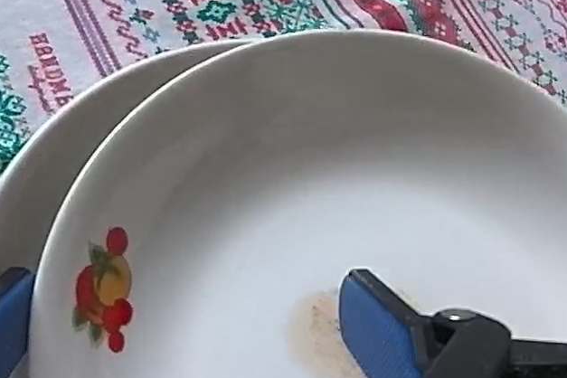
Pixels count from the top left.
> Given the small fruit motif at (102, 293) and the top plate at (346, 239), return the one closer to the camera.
The small fruit motif, I think.
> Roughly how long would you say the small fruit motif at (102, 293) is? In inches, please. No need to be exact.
1 inch end to end.
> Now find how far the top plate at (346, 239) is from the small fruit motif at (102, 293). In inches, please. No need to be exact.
About 3 inches apart.
